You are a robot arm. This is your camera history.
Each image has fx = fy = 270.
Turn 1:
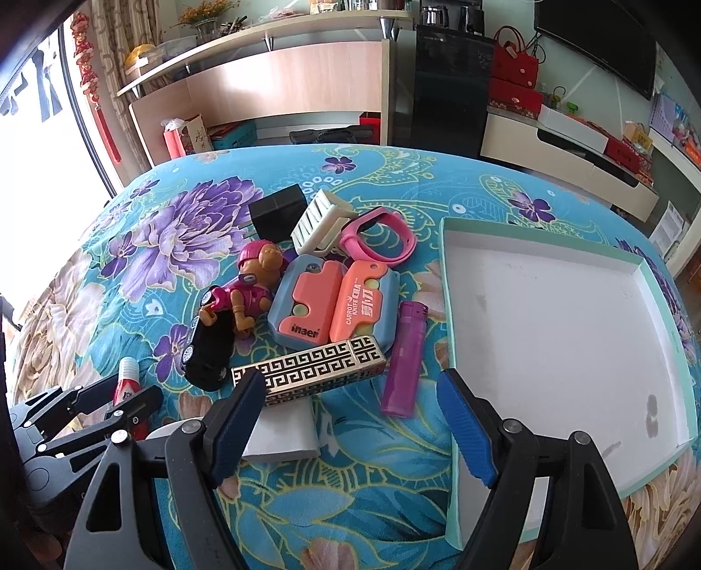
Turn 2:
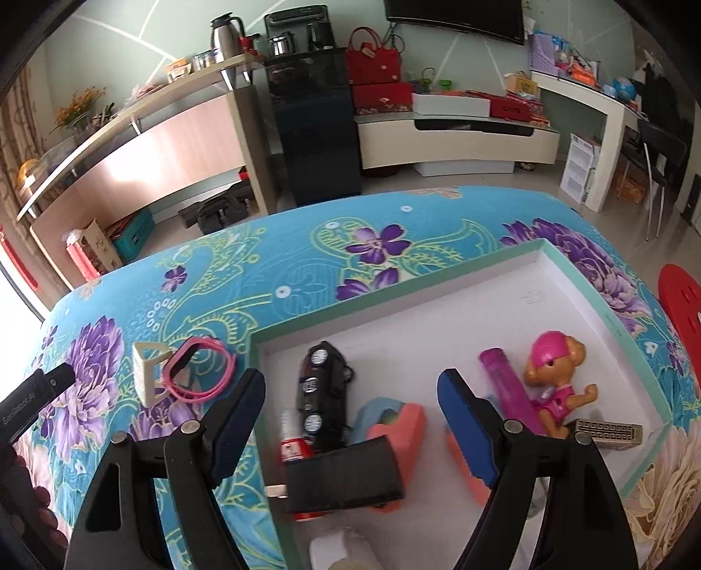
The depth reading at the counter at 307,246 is 28.2 cm.
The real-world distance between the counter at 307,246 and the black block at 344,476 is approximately 23.3 cm.
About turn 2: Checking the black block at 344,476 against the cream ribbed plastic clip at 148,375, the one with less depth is the black block.
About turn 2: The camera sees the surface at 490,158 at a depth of 116.3 cm.
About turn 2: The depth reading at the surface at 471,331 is 19.6 cm.
